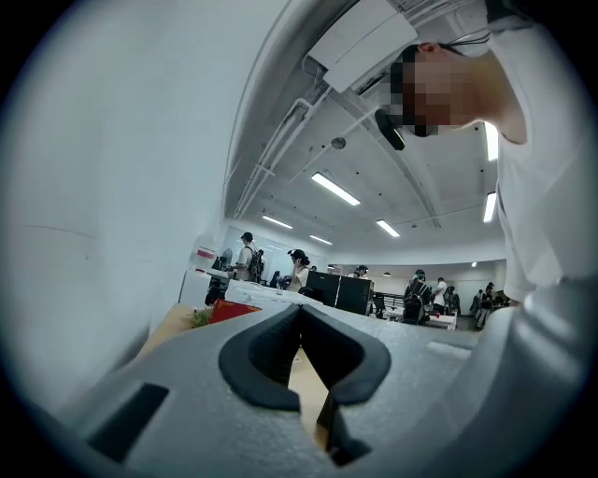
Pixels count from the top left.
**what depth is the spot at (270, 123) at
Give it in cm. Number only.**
227.0

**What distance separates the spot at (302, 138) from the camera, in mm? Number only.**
2568

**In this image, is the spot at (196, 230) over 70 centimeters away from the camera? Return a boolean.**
true

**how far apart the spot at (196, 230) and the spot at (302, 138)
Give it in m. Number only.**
2.572

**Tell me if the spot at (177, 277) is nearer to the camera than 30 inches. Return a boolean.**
false

